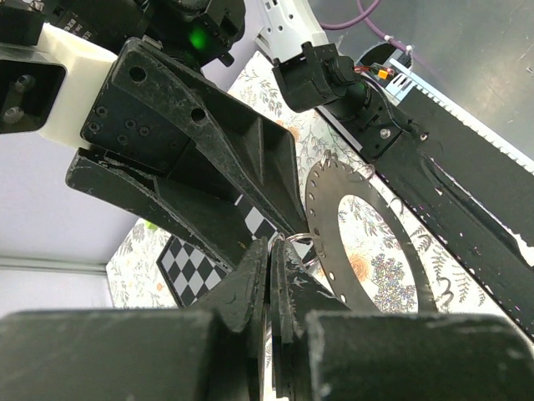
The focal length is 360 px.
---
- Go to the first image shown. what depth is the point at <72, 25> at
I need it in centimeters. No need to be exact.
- 22 centimeters
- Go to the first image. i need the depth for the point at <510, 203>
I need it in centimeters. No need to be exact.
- 38 centimeters
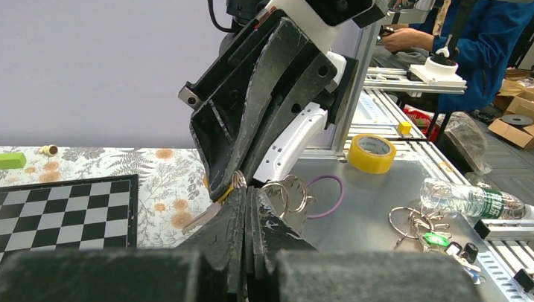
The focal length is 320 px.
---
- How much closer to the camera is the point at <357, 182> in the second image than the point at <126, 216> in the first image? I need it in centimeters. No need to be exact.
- 21 centimeters
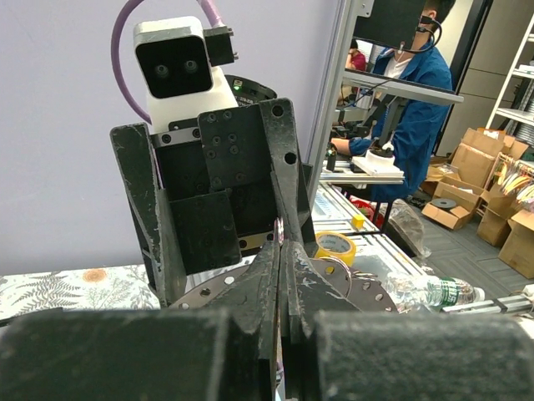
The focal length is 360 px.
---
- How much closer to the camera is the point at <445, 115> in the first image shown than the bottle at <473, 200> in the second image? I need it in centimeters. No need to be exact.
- 21 centimeters
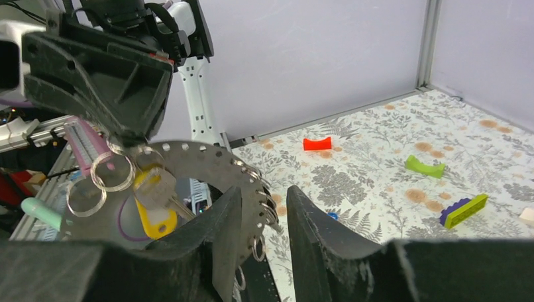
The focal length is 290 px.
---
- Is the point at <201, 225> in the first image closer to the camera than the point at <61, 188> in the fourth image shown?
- yes
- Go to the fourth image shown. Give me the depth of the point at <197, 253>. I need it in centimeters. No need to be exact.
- 7 centimeters
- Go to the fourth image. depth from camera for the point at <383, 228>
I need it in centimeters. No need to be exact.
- 54 centimeters
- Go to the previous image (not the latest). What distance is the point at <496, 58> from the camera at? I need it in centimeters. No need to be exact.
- 367 centimeters
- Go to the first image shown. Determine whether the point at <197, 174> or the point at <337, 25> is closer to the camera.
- the point at <197, 174>
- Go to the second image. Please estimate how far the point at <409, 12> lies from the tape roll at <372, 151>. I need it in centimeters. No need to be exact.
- 36 centimeters
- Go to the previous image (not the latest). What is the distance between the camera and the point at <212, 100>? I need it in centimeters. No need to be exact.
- 24 centimeters
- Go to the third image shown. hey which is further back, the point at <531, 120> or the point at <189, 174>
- the point at <531, 120>
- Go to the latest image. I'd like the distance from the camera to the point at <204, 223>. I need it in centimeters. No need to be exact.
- 9 centimeters
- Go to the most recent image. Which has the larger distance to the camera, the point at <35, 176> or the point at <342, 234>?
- the point at <35, 176>
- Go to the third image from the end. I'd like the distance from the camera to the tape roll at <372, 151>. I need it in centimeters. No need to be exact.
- 80 centimeters
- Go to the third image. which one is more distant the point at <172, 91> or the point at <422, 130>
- the point at <422, 130>
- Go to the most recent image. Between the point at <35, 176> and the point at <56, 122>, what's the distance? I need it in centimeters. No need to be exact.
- 95 centimeters
